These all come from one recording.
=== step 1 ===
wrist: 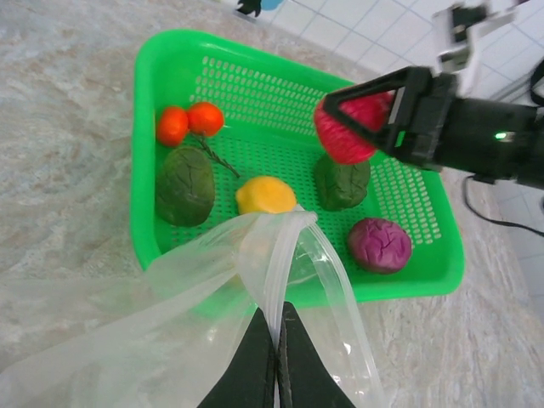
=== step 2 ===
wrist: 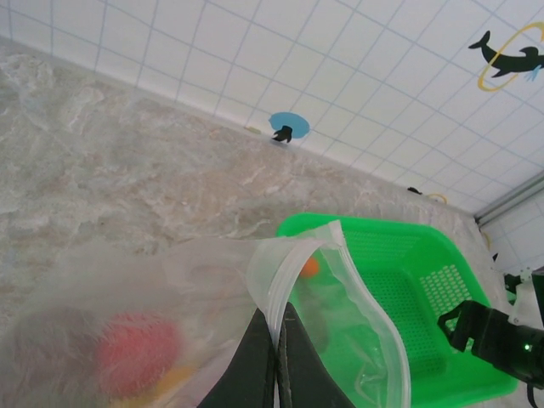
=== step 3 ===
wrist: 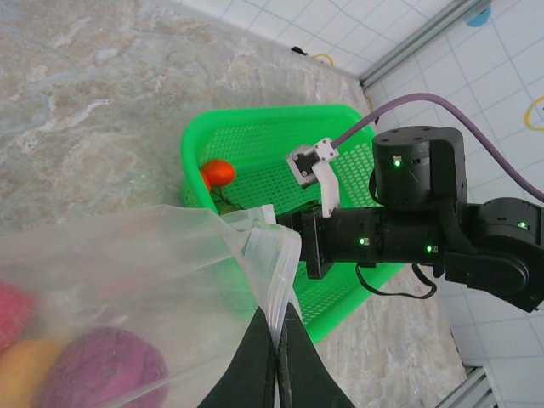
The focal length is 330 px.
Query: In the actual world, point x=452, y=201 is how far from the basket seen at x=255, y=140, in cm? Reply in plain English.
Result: I'd say 26.7 centimeters.
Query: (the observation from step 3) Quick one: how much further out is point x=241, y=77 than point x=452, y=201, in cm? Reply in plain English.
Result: Approximately 31.1 centimeters.
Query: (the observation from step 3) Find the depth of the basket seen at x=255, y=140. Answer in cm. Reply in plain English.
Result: 44.9 centimeters, roughly.
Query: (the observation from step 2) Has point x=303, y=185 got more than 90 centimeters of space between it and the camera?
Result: No
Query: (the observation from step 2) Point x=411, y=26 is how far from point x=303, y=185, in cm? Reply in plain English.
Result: They're about 32.9 centimeters apart.
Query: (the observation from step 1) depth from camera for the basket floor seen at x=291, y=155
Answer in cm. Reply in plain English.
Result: Maybe 45.1 centimeters.
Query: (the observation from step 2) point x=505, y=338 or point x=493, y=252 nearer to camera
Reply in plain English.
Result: Point x=505, y=338.
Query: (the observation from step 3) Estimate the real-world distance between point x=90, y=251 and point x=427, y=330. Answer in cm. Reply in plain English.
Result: About 59.1 centimeters apart.
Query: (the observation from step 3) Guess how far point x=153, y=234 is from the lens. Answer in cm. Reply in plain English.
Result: Estimated at 35.9 centimeters.
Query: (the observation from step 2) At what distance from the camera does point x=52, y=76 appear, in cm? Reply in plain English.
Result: Estimated at 53.9 centimeters.
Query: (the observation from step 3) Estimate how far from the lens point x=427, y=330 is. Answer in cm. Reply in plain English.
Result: Approximately 62.5 centimeters.
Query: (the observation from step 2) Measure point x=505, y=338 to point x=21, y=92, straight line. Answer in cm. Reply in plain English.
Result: Just about 74.8 centimeters.
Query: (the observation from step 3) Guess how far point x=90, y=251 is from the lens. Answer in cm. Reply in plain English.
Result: Maybe 32.6 centimeters.
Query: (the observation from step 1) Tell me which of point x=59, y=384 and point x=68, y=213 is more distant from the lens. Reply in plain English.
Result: point x=68, y=213
